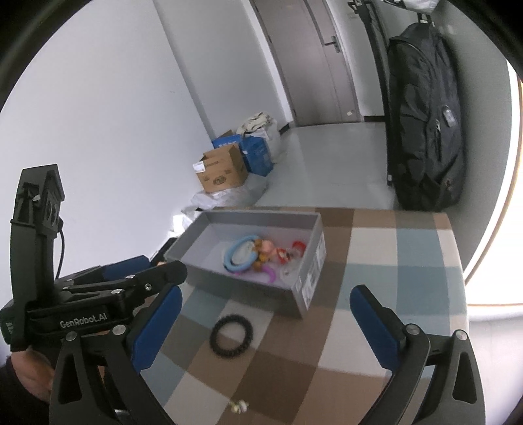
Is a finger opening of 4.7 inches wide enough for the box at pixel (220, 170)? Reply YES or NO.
NO
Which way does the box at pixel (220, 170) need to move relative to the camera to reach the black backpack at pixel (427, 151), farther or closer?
Closer
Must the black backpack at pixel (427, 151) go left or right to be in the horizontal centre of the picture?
Left
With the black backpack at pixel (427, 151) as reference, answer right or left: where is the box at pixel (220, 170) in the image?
Left
